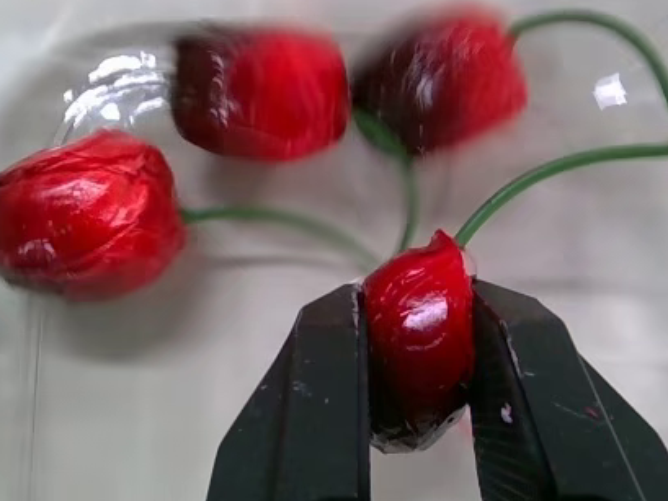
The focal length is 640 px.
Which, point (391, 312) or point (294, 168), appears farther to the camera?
point (294, 168)

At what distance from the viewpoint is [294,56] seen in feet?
0.370

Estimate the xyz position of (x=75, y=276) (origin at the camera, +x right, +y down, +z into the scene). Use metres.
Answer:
(-0.044, 0.004, 0.110)

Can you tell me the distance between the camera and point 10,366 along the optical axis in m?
0.124

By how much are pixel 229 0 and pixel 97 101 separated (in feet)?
0.113

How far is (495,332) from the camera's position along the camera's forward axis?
7.8cm

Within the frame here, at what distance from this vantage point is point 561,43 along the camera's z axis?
13.6 centimetres

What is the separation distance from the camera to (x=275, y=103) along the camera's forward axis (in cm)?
11.2

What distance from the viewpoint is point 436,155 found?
131 millimetres

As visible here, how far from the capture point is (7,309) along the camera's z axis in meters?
0.125

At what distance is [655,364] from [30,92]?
139 mm

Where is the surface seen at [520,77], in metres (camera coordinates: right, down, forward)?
(0.038, -0.036, 0.130)

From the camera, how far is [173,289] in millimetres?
128

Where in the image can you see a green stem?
(600, 150)

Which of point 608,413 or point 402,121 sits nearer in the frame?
point 608,413

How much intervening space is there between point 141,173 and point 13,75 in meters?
0.044

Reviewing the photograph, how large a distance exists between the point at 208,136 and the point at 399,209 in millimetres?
41
